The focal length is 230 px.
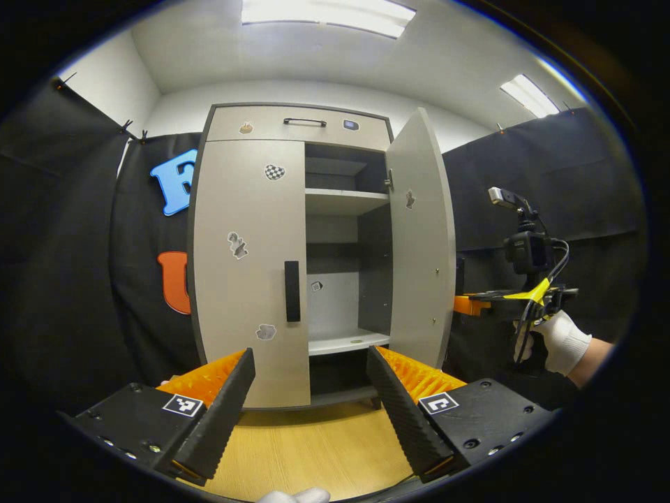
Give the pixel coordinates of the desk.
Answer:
(303,454)

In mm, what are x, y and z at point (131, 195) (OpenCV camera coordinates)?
(-856, -281, 628)

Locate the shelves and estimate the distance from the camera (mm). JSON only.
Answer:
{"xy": [345, 201], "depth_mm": 598}

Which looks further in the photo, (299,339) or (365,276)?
(365,276)

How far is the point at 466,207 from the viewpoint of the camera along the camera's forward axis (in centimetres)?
113.3

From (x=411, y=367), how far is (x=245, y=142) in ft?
1.831

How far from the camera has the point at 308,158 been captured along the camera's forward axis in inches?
23.90

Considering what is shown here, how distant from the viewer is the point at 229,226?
0.427 meters

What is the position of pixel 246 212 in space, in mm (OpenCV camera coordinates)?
(-186, -95, 441)

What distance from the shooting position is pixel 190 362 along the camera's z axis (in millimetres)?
714

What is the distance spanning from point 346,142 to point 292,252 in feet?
1.196

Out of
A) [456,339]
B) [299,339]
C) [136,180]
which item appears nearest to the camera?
[299,339]

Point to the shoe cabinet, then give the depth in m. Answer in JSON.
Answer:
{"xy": [296, 129], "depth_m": 0.488}

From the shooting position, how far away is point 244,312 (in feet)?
1.424

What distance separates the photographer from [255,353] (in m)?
0.439

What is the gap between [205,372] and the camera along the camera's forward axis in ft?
0.303

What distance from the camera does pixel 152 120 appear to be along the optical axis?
893 mm

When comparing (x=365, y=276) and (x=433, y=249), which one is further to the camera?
(x=365, y=276)

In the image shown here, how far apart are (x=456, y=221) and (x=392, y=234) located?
79.1 centimetres

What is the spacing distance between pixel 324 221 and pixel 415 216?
1.317 ft
